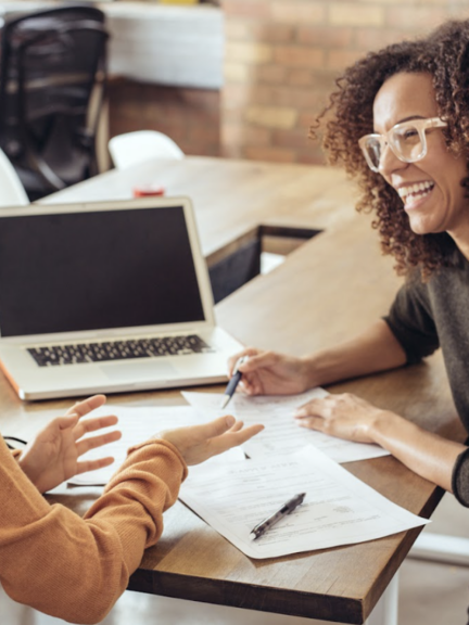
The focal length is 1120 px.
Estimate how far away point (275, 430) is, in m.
1.559
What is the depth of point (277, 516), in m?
1.285
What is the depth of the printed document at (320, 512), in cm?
132.5
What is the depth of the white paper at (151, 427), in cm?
154.3
